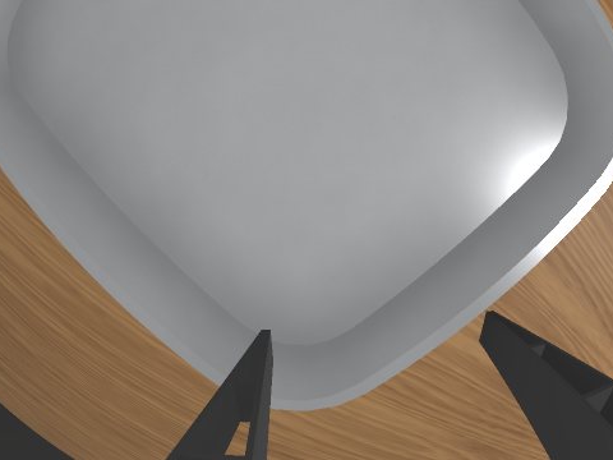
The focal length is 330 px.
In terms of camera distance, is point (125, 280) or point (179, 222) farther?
point (179, 222)

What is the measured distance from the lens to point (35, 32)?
10.4cm

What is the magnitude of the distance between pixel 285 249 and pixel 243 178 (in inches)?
1.34

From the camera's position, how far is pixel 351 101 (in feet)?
0.384

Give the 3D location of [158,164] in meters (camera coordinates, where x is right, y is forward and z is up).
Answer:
(-0.061, 0.126, 0.027)

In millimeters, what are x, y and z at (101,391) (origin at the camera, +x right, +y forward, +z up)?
(-140, 181, -112)

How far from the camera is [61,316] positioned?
160 mm

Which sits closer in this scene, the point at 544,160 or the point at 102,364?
the point at 544,160

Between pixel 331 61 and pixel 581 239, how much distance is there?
154 millimetres

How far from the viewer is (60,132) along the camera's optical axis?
0.121 meters

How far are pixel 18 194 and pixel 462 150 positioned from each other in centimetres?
22.3

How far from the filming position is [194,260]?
14.0 centimetres

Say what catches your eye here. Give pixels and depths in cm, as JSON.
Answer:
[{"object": "tray", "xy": [300, 162], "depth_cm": 12.5}]

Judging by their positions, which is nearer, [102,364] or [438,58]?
[438,58]

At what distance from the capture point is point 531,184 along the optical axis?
0.119 metres

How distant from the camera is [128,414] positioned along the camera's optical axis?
0.187m

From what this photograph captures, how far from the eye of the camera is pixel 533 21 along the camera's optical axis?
0.100 metres

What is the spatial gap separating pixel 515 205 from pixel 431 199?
37mm
